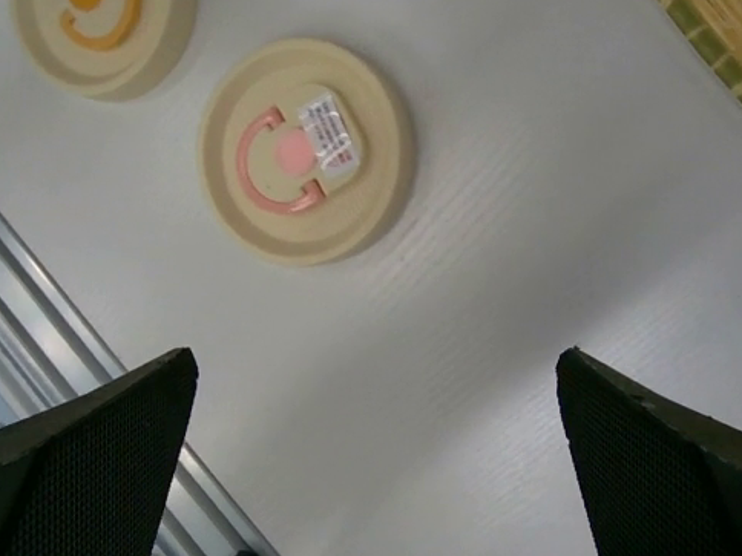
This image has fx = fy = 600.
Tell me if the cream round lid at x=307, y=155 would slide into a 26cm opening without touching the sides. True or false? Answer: True.
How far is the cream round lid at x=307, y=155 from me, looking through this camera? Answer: Approximately 30.3cm.
